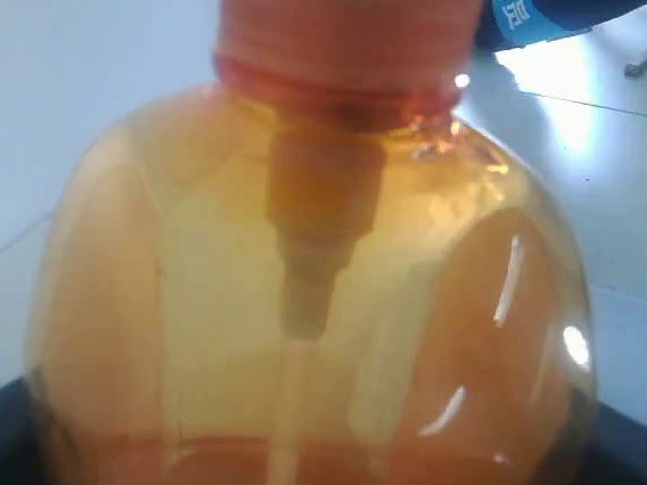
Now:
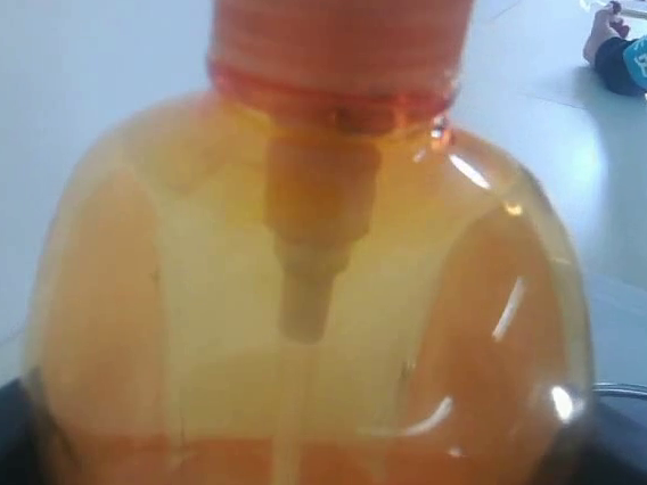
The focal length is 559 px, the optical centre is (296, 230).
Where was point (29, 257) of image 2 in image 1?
out of view
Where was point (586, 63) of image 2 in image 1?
hidden
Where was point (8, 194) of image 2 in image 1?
out of view
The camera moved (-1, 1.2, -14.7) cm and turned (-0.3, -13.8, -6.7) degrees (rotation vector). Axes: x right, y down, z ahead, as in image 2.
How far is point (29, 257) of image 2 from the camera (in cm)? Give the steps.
In image 1: out of view, so can't triangulate
Estimated depth ≈ 41.4 cm
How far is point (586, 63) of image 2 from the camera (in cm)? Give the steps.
In image 1: hidden, so can't triangulate
Estimated depth ≈ 91.8 cm
